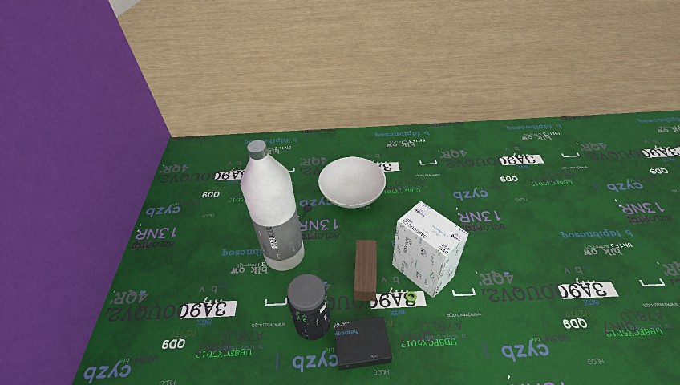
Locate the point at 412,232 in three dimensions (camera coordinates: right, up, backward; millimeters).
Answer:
(130, -71, -696)

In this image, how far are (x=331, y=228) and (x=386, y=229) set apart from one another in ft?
0.415

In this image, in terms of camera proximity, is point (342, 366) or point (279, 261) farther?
point (279, 261)

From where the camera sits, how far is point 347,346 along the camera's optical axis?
2.259 feet

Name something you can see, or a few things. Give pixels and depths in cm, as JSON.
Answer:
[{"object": "bowl", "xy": [352, 182], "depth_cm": 98.7}, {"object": "box", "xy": [362, 343], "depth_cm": 69.0}, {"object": "jar", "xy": [309, 306], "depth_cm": 62.6}]

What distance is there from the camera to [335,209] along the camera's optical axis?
3.065 ft

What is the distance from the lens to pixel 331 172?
985mm

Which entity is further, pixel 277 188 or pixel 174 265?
pixel 174 265

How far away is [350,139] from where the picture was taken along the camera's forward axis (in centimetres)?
110.3

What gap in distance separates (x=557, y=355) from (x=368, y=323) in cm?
33.8

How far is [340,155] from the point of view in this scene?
3.486ft

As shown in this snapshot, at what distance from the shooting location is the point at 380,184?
0.950m

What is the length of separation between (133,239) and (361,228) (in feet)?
1.723

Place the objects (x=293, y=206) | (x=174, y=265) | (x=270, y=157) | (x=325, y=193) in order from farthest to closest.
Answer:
(x=325, y=193)
(x=174, y=265)
(x=293, y=206)
(x=270, y=157)

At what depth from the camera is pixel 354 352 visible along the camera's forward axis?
681mm

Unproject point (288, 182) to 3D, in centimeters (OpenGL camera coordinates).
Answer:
(-9.0, 1.7, -67.5)

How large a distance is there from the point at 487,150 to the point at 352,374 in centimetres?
68.3

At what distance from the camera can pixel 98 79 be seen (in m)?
0.813
